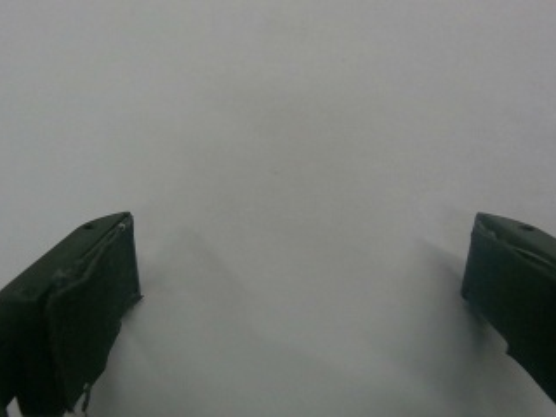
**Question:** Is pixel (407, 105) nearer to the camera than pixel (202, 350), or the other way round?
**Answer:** pixel (202, 350)

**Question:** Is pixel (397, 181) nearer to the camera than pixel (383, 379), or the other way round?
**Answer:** pixel (383, 379)

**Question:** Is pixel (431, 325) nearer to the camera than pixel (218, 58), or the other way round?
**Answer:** pixel (431, 325)

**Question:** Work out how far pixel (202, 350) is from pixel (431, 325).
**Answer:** 5.9 centimetres

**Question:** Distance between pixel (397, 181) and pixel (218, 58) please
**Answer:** 8.2 centimetres

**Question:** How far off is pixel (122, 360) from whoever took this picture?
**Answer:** 9.1 centimetres

